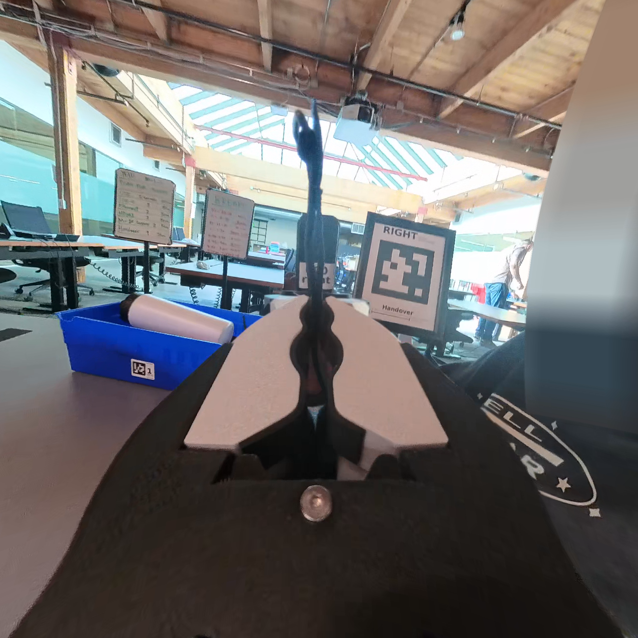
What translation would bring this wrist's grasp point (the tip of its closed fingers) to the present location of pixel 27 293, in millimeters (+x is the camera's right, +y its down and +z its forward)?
(-3422, -288, 2995)

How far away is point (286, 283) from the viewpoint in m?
2.03

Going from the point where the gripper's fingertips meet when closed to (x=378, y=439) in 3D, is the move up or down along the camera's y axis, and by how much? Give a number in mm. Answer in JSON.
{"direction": "down", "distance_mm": 39}

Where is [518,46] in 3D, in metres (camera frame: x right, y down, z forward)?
(1.918, -2.626, 2.578)

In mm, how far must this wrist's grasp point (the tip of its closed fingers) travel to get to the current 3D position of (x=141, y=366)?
419

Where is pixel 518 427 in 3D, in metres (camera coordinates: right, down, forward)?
(0.201, 0.109, 0.270)

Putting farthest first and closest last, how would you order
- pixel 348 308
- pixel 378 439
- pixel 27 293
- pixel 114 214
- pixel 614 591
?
pixel 27 293
pixel 114 214
pixel 614 591
pixel 348 308
pixel 378 439

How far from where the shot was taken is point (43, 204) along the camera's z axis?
458.1 cm

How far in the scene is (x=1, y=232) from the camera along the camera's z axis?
194.4cm

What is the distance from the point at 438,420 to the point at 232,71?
4.75 metres

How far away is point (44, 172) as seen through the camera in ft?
14.90

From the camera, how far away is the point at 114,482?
56 millimetres

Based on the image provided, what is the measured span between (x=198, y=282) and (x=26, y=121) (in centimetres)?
528.3

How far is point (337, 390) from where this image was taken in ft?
0.25

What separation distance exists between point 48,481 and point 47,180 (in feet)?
21.93

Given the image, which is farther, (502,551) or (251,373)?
(251,373)

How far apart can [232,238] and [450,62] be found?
3746 mm

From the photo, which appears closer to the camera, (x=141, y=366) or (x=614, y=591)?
(x=614, y=591)

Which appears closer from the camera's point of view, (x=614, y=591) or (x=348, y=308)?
(x=348, y=308)

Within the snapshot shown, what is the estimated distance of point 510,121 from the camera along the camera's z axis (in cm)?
394.2

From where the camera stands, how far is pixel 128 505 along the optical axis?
0.173 feet

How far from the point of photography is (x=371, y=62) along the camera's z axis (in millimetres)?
3047

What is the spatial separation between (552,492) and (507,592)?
0.850 feet

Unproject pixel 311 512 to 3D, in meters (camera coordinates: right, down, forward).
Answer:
(-0.001, 0.037, 0.051)

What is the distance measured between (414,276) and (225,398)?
0.70 m

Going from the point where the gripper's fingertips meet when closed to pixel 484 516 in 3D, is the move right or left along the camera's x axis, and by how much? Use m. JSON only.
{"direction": "right", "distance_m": 0.032}

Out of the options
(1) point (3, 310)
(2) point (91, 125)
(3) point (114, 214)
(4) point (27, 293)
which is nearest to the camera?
(3) point (114, 214)
